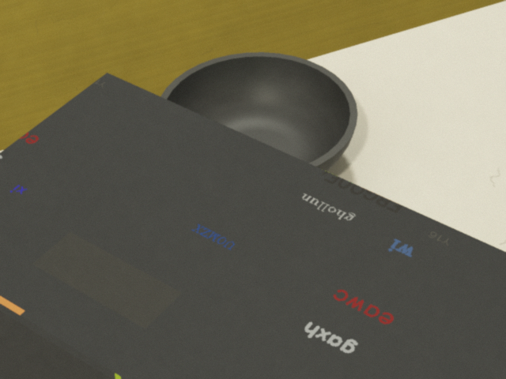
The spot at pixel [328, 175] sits 21.3 centimeters from the camera.
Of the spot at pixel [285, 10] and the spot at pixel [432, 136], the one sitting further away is the spot at pixel [285, 10].
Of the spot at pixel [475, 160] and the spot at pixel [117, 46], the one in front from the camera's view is the spot at pixel [475, 160].
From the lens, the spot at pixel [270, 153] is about 21.8 centimeters away.
